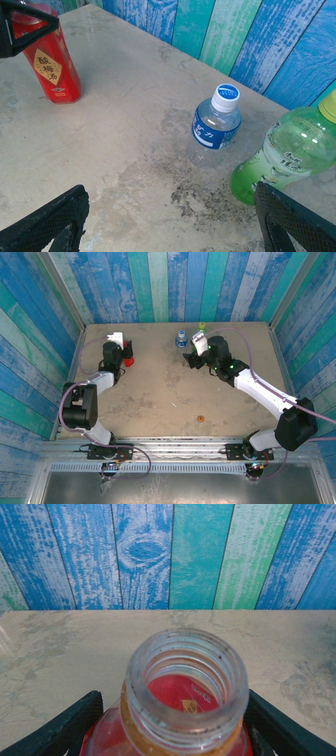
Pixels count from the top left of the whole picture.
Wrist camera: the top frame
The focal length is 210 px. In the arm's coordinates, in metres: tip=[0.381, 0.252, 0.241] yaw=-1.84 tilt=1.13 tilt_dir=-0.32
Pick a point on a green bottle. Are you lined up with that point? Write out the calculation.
Green bottle: at (283, 157)
Where the gripper would land if lowered straight down: (153, 250)
Gap right in the image ≈ 0.127 m
Gap up in the image ≈ 0.070 m
Image right, in the arm's axes = (cos(yaw), sin(yaw)) = (cos(-1.84), sin(-1.84)) = (-0.266, -0.964)
Image up, in the arm's axes = (-sin(yaw), cos(yaw)) = (0.964, -0.266)
Move = gap right * image right + gap up * image up = 0.127 * (-0.266, -0.964) + 0.070 * (0.964, -0.266) = (0.034, -0.141) m
New position = tip + move = (0.381, 0.252) + (0.034, -0.141) = (0.415, 0.111) m
Length of the move = sqrt(0.034^2 + (-0.141)^2) = 0.145 m
Lined up (within 0.02 m)? 0.145 >= 0.02, so no
